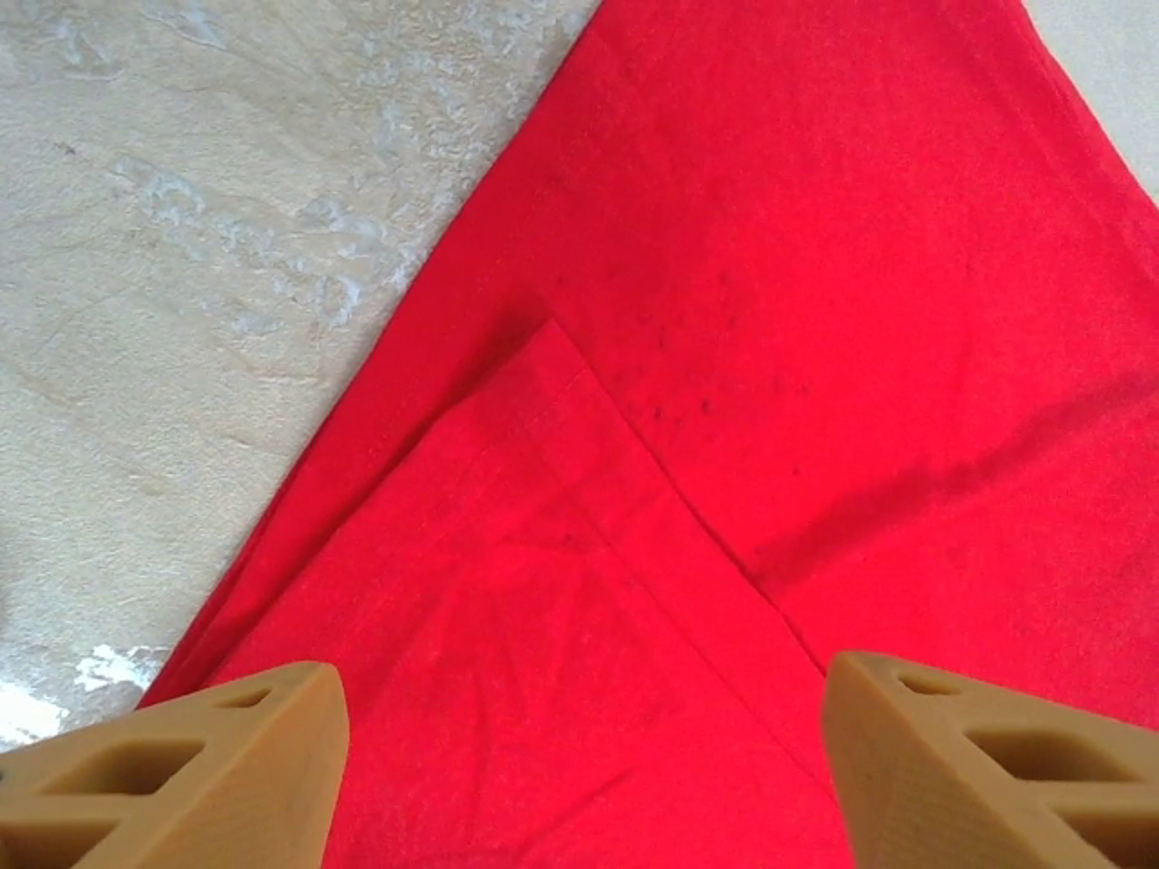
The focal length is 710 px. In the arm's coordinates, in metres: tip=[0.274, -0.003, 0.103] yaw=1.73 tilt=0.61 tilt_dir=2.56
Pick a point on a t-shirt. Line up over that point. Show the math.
T-shirt: pixel (814, 272)
Going straight down, the gripper lands at: (427, 564)
Offset right in the image ≈ 0.119 m
Offset up in the image ≈ 0.081 m
Image right, in the arm's axes = (cos(yaw), sin(yaw)) = (cos(1.73), sin(1.73)) = (-0.159, 0.987)
Image up, in the arm's axes = (-sin(yaw), cos(yaw)) = (-0.987, -0.159)
Move = offset right × image right + offset up × image up = 0.119 × (-0.159, 0.987) + 0.081 × (-0.987, -0.159) = (-0.099, 0.105) m
New position = tip + move = (0.274, -0.003) + (-0.099, 0.105) = (0.175, 0.102) m
Length of the move = √((-0.099)² + 0.105²) = 0.144 m
Lined up to begin with (within 0.02 m)? 0.144 ≥ 0.02, so no
